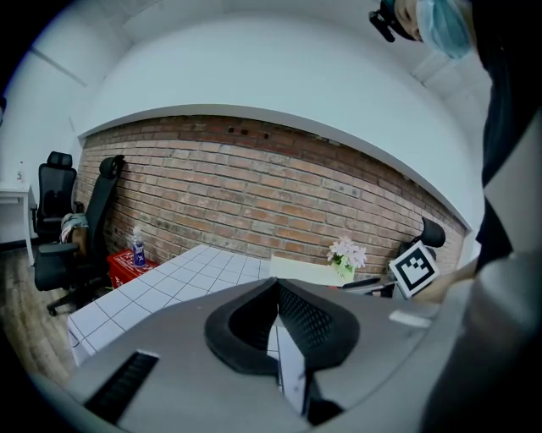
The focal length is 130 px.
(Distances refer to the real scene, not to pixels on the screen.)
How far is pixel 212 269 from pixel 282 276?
0.827ft

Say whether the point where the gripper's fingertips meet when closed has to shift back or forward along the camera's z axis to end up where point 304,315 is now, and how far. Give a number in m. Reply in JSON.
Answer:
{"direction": "back", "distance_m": 0.041}

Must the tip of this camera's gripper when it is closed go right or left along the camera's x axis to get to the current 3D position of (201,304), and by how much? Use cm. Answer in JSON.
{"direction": "left", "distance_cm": 4.9}

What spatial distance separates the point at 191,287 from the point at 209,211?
40.0 centimetres

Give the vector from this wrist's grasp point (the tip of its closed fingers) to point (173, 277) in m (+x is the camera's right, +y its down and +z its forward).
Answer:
(-0.294, 0.126, 0.184)

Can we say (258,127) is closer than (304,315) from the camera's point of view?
No

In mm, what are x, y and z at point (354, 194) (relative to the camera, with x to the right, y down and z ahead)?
(449, -116, 623)

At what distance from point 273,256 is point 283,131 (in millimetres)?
617

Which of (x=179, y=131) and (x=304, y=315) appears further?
(x=179, y=131)

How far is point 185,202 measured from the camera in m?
0.603

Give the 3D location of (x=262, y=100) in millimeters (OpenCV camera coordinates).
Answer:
(-41, -520, 454)

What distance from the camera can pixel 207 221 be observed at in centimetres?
61.0

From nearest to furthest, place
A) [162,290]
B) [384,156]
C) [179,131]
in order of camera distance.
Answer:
[162,290], [384,156], [179,131]

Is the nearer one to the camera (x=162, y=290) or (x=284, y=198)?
(x=162, y=290)

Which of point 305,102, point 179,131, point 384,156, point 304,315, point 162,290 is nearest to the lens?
point 304,315

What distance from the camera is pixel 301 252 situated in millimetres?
628

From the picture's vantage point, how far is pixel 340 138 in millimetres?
531

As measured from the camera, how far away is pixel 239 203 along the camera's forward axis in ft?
2.002

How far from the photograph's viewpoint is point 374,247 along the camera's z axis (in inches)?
25.18

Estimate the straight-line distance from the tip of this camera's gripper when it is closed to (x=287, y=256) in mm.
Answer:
543

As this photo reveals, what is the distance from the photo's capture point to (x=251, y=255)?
0.621 m

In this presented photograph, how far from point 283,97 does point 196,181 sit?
591 millimetres

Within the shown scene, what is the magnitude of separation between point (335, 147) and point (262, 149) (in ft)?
1.314

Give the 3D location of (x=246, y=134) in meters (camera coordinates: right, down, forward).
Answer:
(-0.136, -0.432, 0.596)

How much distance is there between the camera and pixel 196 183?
60.1cm

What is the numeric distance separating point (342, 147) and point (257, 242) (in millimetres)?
690

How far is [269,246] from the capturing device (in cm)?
62.2
